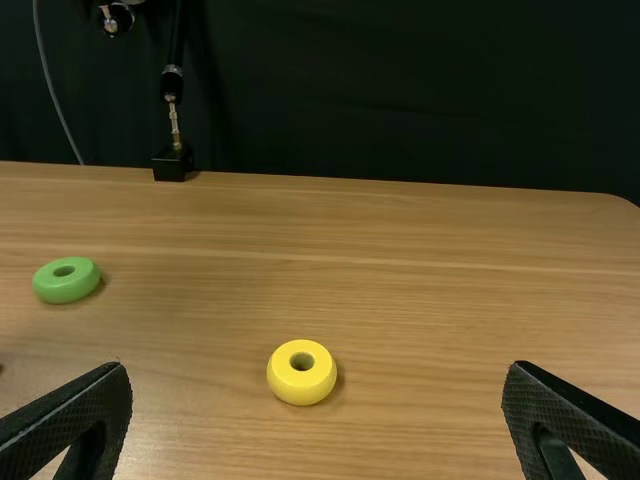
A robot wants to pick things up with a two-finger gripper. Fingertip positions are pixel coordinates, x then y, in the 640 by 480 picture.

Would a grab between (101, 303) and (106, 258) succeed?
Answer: No

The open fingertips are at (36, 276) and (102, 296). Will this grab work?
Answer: Yes

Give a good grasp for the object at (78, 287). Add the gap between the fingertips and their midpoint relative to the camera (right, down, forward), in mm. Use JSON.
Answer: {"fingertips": [[23, 299], [112, 272]], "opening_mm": 74, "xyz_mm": [-225, 40, 356]}

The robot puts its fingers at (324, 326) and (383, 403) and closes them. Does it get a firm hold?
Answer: No

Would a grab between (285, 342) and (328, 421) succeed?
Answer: Yes

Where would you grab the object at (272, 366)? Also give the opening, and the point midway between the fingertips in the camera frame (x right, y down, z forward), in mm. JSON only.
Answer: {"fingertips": [[252, 378], [351, 381]], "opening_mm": 70, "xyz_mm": [-8, 99, 276]}

